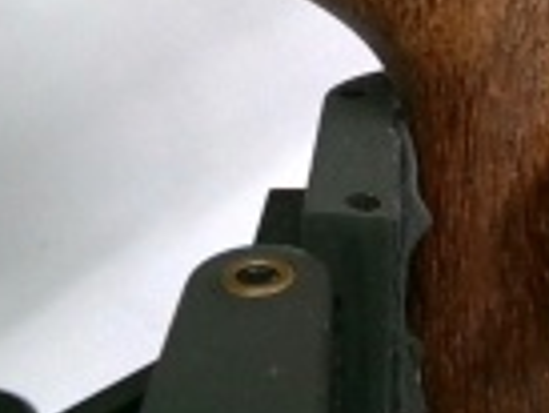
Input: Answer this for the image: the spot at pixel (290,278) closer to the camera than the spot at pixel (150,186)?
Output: Yes
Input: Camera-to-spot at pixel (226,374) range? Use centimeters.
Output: The depth is 6.5 cm.
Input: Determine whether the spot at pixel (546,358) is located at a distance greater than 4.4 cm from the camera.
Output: Yes
